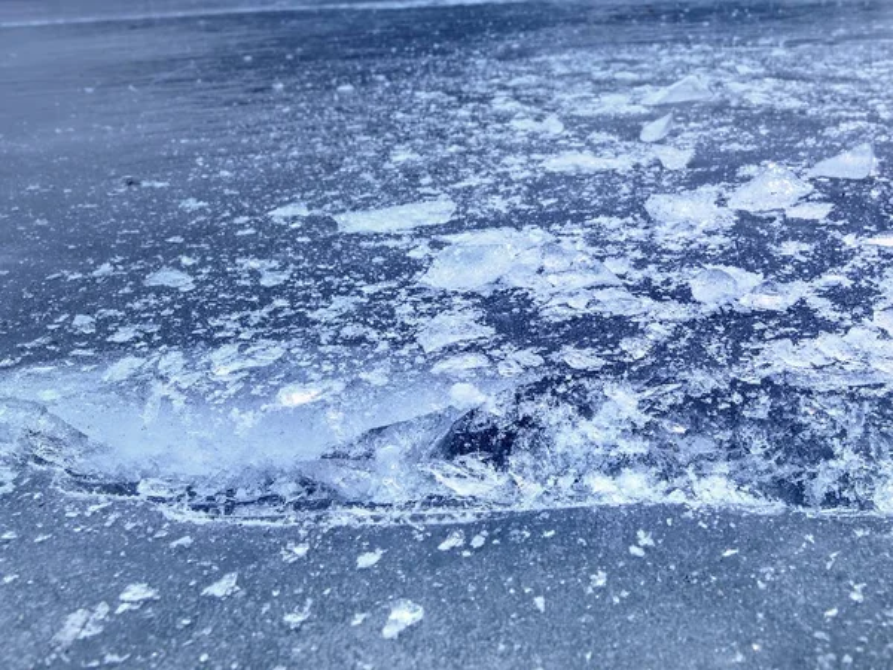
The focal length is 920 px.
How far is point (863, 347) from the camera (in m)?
1.198
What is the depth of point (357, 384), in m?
1.194
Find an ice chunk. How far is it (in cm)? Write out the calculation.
Position in the image: (398, 216)
Endpoints: (338, 225), (454, 210)
Apparent size = √((454 − 338)² + (225 − 210)²) = 117 px
True size ≈ 20.0 cm
Distance = focal length × true size / apparent size = 920 × 20.0 / 117 = 157.3 cm
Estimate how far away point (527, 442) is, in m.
1.112
